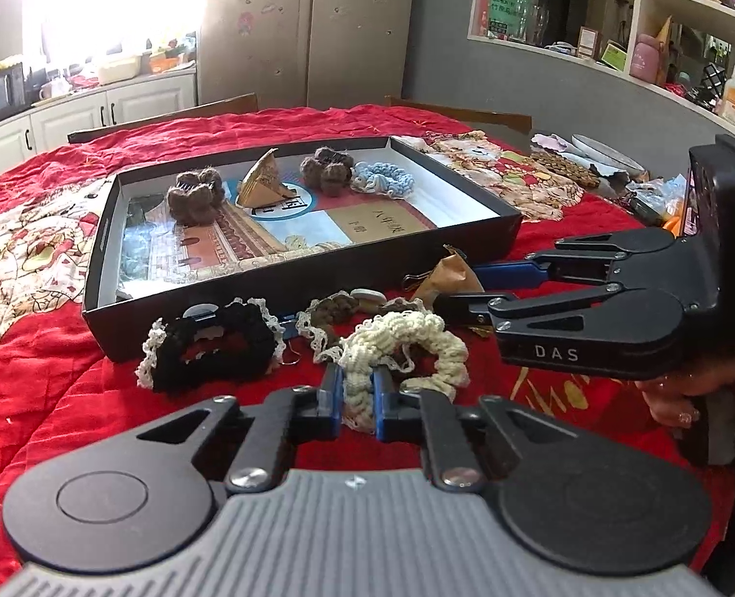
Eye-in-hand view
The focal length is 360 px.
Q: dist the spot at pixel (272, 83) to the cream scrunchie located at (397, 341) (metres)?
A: 1.452
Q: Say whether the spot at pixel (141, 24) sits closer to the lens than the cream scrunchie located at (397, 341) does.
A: No
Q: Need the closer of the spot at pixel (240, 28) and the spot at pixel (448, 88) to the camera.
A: spot at pixel (240, 28)
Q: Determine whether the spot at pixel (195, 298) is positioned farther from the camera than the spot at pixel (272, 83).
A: No
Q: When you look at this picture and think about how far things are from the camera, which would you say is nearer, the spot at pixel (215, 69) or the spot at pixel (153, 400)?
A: spot at pixel (153, 400)
